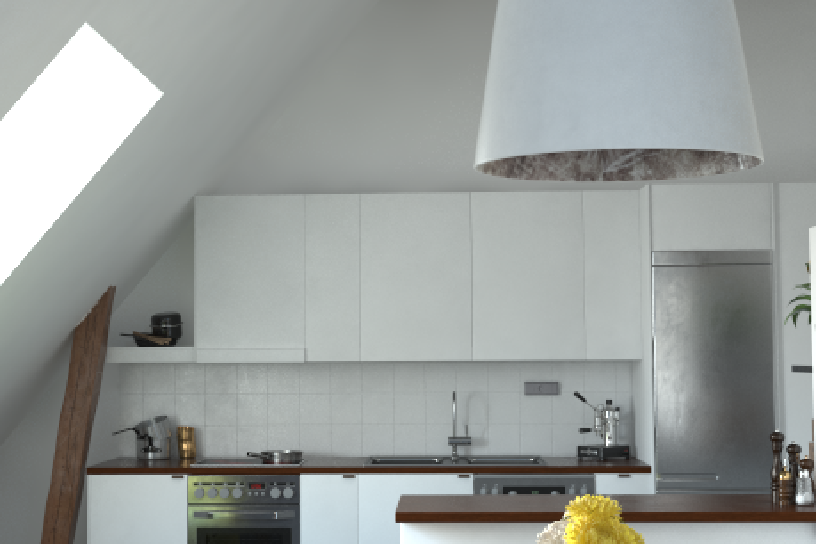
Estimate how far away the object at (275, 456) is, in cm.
855.9
